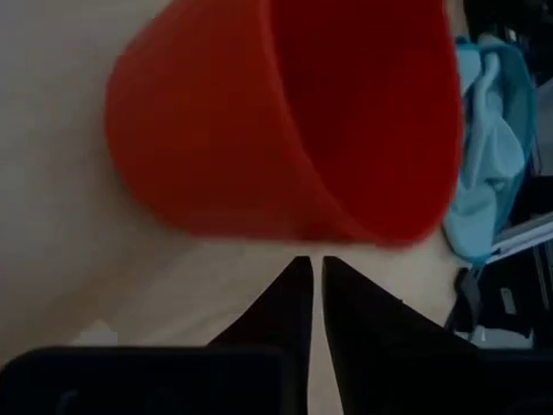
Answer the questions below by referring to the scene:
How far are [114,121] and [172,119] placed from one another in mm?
39

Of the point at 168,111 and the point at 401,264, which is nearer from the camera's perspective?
the point at 168,111

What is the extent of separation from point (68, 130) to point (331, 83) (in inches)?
3.80

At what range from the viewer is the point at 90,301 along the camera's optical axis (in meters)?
0.128

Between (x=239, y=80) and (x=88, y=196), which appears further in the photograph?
(x=88, y=196)

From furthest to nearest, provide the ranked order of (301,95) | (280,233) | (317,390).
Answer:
(317,390), (301,95), (280,233)

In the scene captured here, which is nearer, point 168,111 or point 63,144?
point 168,111

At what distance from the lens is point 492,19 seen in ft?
1.209

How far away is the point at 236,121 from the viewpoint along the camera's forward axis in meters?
0.081

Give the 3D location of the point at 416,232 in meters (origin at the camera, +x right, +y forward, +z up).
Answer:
(0.042, 0.111, -0.007)

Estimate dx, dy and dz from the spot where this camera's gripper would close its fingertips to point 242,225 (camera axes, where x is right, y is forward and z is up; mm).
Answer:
(-23, -2, 15)

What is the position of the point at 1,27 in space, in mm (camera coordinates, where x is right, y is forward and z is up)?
(-83, 114, 54)

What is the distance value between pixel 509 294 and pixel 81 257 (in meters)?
0.541

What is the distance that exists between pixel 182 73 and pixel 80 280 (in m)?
0.079

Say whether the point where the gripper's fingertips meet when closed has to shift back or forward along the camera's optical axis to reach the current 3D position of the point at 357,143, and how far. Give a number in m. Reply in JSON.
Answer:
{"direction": "forward", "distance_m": 0.041}

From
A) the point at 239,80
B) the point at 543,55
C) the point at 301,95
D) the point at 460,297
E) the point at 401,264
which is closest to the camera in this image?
the point at 239,80

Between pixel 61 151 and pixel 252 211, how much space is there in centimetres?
7.3

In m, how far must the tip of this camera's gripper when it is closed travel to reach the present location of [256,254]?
0.073

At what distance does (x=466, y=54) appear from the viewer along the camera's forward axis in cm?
31.4

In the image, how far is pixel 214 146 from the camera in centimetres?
9.0

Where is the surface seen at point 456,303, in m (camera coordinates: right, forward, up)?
(0.165, 0.335, -0.088)

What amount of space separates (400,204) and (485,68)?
0.269 metres

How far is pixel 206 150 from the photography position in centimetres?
9.3

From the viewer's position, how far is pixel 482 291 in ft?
1.677

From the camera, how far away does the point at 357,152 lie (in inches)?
5.90

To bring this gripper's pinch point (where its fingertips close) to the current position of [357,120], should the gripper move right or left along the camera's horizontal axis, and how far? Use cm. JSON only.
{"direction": "right", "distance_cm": 2.0}

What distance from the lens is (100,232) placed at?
13.1cm
